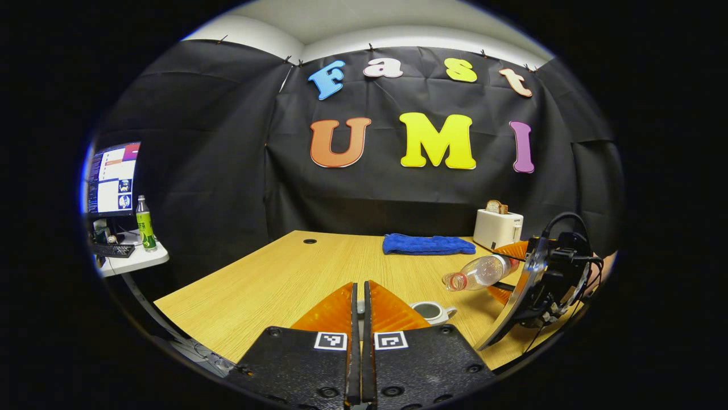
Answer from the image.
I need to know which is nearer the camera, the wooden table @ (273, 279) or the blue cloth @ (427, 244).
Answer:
Closer: the wooden table
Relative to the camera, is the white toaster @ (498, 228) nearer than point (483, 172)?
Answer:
yes
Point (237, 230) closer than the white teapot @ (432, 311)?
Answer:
no
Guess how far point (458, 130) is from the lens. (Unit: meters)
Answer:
Approximately 0.695 m.
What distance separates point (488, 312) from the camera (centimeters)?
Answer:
Its depth is about 22.7 cm.
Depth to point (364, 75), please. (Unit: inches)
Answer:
The camera is 31.2 in from point (364, 75).
